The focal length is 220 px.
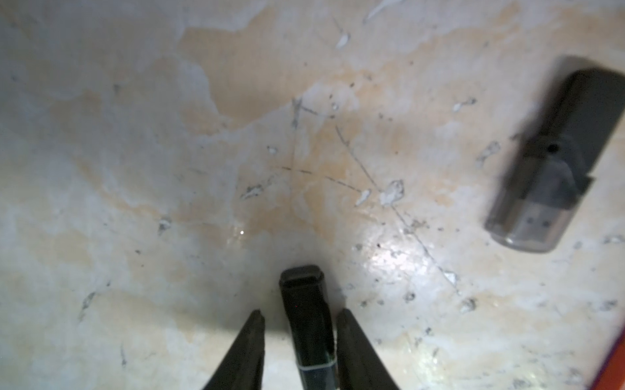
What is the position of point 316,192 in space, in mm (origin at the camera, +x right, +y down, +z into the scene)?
(1, -1, 80)

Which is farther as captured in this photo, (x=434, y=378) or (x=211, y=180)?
(x=434, y=378)

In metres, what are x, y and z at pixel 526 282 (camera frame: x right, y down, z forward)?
(0.084, 0.032, 0.089)

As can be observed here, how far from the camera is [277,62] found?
0.068 meters

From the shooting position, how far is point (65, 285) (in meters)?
0.092

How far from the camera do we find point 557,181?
7.1 centimetres

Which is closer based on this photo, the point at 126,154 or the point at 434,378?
the point at 126,154

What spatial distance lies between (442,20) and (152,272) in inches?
5.19

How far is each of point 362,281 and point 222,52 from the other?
0.299ft

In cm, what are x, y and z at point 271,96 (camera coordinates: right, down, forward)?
(-1.3, -3.0, 7.1)

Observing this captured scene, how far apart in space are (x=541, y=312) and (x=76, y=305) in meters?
0.197

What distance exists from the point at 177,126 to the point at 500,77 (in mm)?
105

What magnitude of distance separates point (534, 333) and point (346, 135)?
0.113m

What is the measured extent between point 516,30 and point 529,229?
0.190ft

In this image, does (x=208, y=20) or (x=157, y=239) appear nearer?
(x=208, y=20)

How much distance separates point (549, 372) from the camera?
0.102 m

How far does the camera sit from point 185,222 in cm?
8.3

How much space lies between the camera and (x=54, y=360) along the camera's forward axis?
0.104 metres

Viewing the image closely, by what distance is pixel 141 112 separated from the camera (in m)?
0.073

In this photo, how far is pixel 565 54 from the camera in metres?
0.067

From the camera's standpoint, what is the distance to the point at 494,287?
0.295 ft
